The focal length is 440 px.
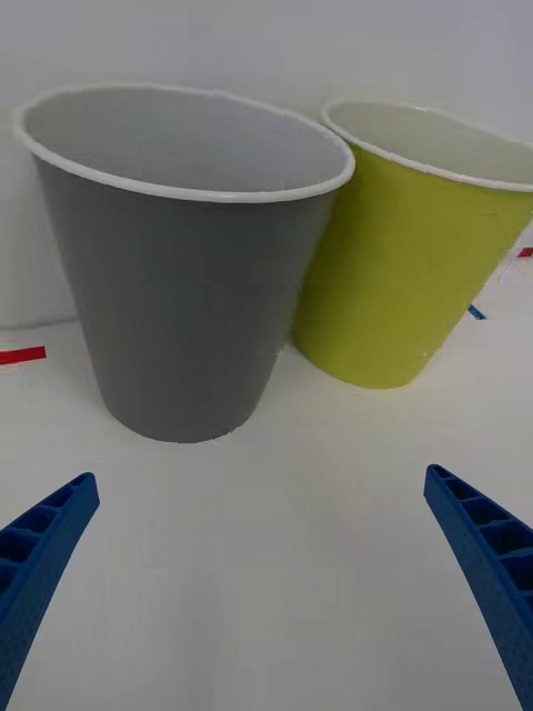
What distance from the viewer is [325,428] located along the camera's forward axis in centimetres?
41.2

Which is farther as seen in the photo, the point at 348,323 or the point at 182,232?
the point at 348,323

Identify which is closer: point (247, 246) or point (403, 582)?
point (247, 246)

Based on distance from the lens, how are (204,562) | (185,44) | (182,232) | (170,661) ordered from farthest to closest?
(185,44) → (204,562) → (170,661) → (182,232)

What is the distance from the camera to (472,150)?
42.7 centimetres

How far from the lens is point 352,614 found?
0.29 metres

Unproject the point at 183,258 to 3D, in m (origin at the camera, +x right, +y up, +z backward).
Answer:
(-0.044, 0.053, -0.234)

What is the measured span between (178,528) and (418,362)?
11.14 inches

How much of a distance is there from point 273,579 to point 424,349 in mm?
259

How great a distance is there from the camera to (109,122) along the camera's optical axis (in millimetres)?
319

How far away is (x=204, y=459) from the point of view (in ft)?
1.20

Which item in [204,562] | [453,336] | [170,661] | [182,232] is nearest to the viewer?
[182,232]

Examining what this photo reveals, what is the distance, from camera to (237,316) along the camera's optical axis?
10.99 inches

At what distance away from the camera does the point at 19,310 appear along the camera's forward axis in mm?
426

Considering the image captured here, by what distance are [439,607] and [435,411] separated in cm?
19.9

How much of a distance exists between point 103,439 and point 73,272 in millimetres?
152

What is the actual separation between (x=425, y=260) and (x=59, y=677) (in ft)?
1.22

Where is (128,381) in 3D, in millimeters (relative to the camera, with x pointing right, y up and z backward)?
(-102, -18, -326)

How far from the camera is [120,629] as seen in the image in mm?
266

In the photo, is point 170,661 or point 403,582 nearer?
point 170,661

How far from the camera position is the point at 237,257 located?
0.24 meters

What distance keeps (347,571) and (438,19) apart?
0.49 m

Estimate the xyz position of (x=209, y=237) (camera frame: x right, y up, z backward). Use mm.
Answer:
(-29, 62, -225)
